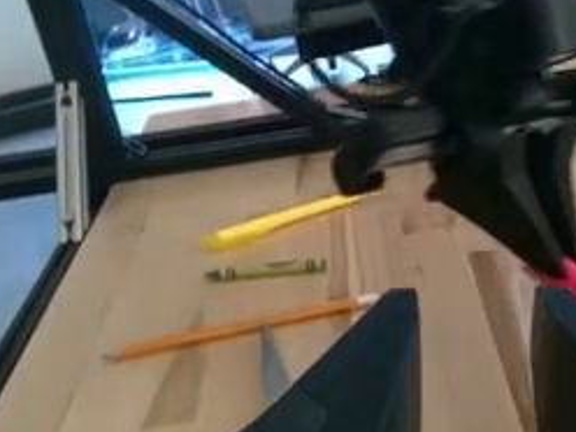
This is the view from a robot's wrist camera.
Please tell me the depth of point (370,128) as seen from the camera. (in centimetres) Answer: About 33.3 centimetres from the camera.
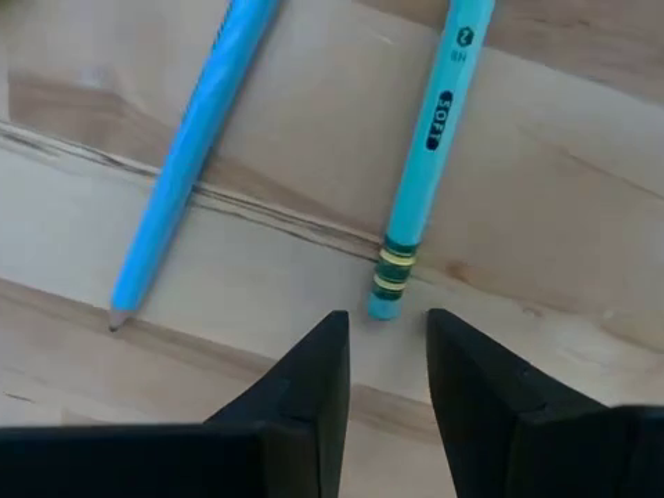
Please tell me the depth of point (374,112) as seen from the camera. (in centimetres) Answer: About 9.0 centimetres from the camera.
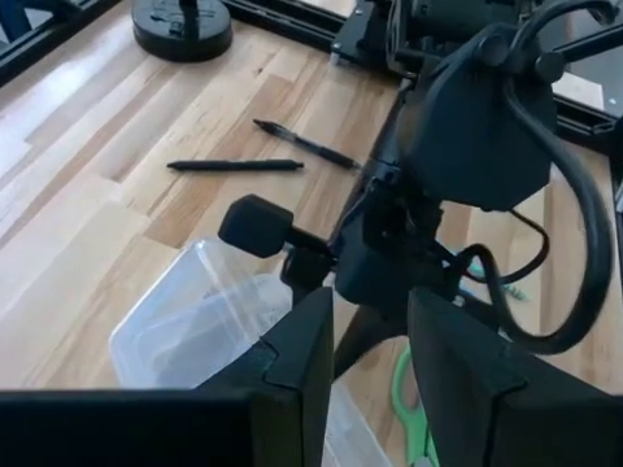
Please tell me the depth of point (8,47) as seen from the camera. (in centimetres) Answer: About 49.5 centimetres from the camera.
